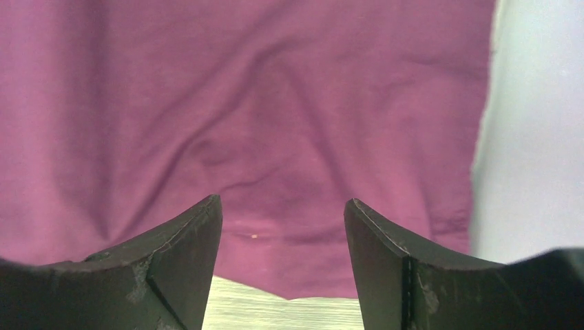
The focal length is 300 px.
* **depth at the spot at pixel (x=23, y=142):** 23.3 cm
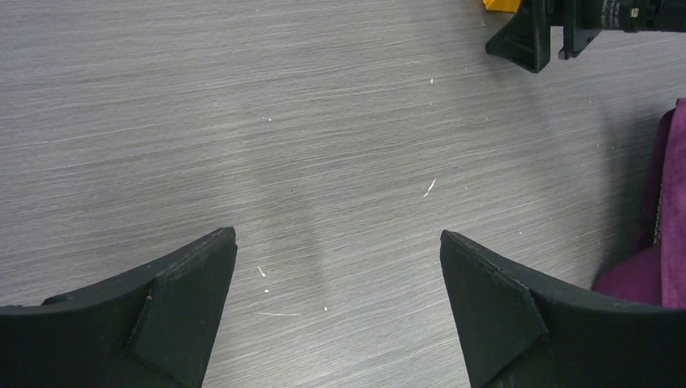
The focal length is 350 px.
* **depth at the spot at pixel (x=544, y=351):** 7.4 cm
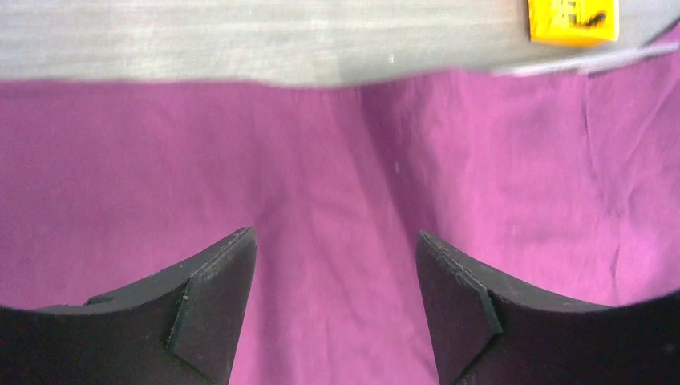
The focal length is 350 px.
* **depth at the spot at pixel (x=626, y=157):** 36.4 cm
